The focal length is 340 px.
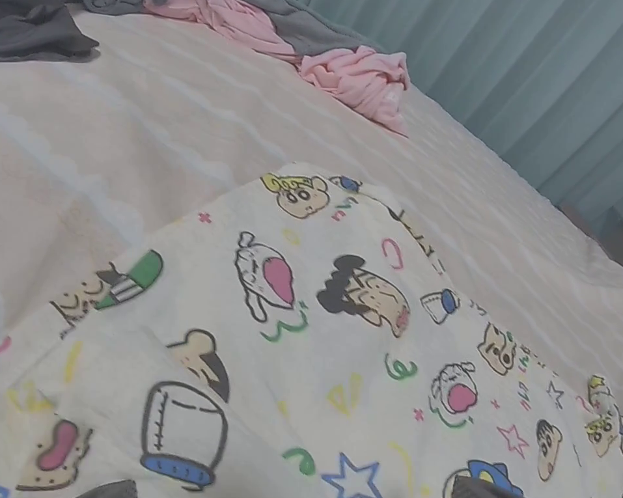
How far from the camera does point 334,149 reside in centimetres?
33.6

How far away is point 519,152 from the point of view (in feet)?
4.21

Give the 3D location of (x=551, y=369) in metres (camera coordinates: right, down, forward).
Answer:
(0.232, 0.104, 0.270)

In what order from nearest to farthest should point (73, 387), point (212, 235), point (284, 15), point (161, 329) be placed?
1. point (73, 387)
2. point (161, 329)
3. point (212, 235)
4. point (284, 15)

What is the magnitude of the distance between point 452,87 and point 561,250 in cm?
89.6

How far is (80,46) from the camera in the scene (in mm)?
242

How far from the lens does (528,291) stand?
36.4 cm

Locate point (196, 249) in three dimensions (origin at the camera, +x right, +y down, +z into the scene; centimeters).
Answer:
(-5.5, -0.1, 15.7)

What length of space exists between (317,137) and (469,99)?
47.67 inches

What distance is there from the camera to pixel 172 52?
34.4 cm

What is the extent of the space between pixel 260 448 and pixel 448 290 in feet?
0.60

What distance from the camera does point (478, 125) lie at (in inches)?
50.96

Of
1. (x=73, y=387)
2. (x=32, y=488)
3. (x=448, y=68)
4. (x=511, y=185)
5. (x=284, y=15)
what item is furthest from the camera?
(x=448, y=68)

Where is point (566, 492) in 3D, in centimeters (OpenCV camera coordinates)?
(19.4, 16.7, 17.1)

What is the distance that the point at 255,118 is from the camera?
0.30 m

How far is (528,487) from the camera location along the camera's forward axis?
155 millimetres

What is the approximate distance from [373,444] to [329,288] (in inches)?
3.27

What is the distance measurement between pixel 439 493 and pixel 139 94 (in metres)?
0.33

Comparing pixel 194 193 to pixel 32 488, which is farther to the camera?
pixel 194 193

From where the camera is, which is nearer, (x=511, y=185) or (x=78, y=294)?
(x=78, y=294)

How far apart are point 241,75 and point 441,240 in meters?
0.28

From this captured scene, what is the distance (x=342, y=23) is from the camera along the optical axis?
4.154ft
